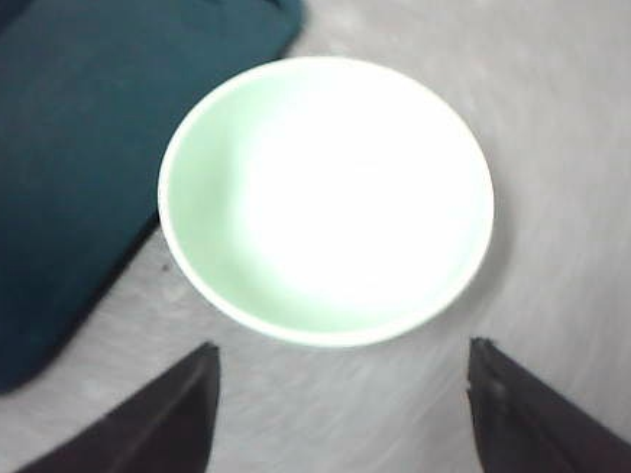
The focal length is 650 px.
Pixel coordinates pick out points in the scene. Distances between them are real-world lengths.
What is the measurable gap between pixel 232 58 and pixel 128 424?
11.59 inches

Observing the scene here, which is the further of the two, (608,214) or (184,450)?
(608,214)

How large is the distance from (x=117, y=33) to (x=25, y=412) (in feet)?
0.67

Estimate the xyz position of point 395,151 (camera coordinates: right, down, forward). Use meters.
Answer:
(0.042, -0.045, 0.339)

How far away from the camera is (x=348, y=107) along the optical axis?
335mm

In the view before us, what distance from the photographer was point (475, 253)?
0.27 meters

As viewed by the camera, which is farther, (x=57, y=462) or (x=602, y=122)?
(x=602, y=122)

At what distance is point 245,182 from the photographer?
1.082 ft

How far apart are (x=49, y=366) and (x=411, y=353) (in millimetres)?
154

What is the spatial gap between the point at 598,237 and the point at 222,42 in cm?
22.6

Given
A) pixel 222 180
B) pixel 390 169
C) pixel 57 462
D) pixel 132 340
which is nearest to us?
pixel 57 462

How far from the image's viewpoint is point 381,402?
283 millimetres

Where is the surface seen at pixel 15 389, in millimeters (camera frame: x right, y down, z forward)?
(-122, 62, 278)

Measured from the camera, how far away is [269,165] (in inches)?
13.23

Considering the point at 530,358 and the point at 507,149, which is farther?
the point at 507,149

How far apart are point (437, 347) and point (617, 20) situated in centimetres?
24.4

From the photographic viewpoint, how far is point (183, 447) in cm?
10.2

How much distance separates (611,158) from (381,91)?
13.2cm

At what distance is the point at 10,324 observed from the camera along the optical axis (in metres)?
0.29

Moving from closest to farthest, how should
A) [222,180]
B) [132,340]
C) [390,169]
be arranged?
1. [132,340]
2. [222,180]
3. [390,169]

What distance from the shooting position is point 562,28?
1.268ft

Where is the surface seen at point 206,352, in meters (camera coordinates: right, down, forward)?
(-0.020, 0.021, 0.122)

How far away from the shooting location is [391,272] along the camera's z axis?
311mm
